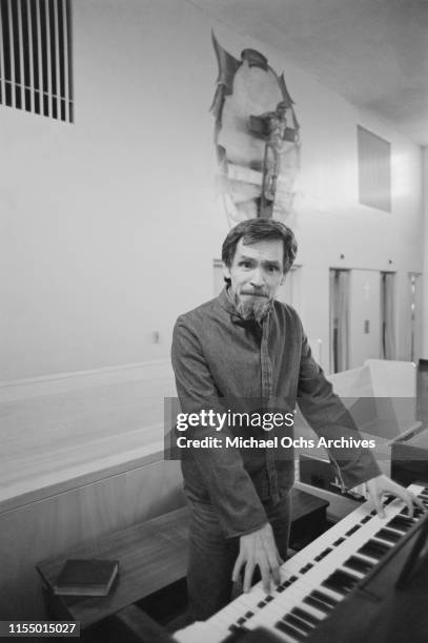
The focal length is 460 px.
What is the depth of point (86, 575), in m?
1.403
